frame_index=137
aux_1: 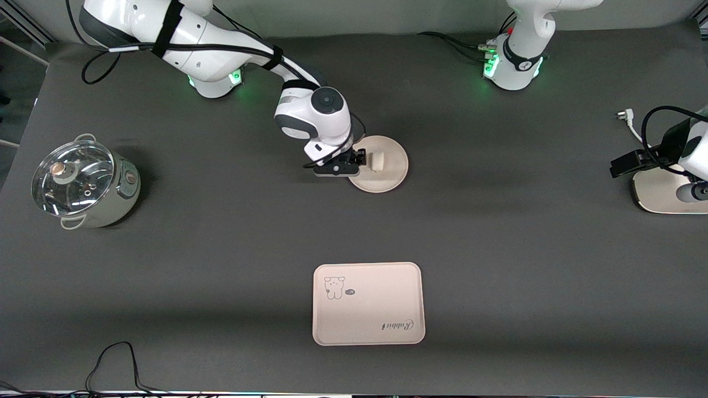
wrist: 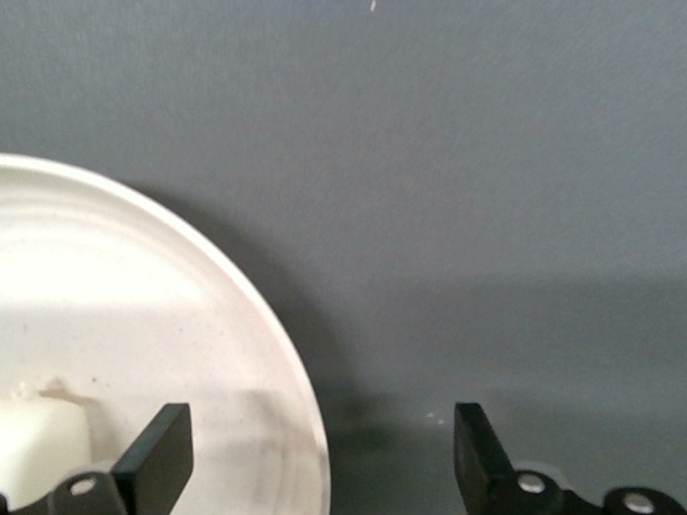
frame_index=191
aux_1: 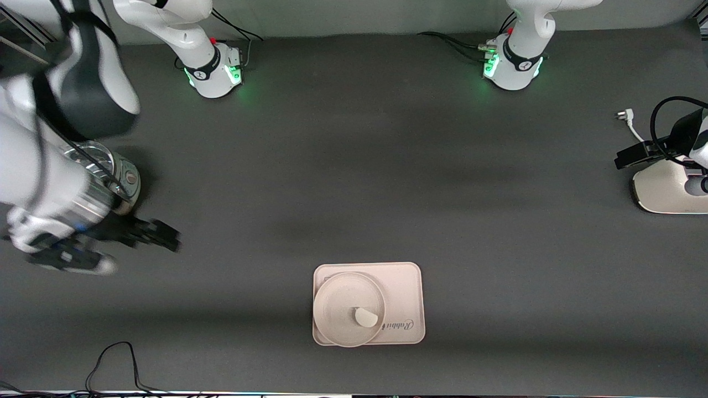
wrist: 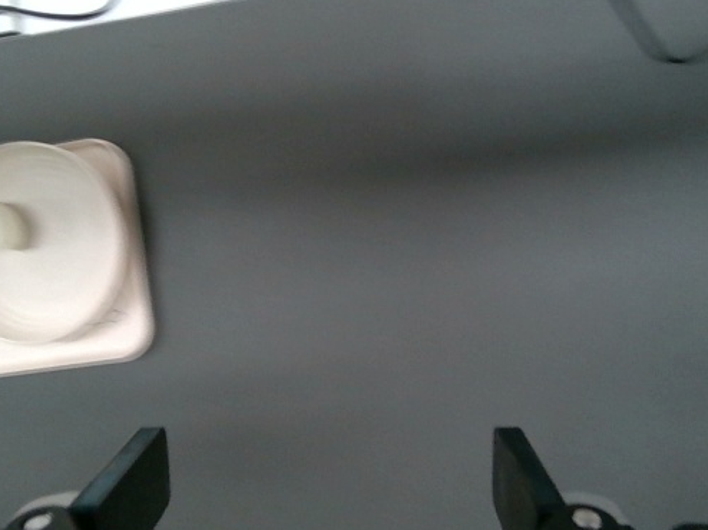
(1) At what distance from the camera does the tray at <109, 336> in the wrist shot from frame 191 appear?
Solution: 57 cm
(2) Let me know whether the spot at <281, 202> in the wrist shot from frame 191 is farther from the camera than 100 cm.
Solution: no
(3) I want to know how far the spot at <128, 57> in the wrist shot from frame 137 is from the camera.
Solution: 17 cm
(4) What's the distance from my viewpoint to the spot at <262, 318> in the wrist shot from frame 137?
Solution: 16 cm
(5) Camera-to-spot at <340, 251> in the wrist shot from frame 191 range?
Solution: 54 cm
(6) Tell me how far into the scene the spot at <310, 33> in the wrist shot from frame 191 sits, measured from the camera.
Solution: 54 cm
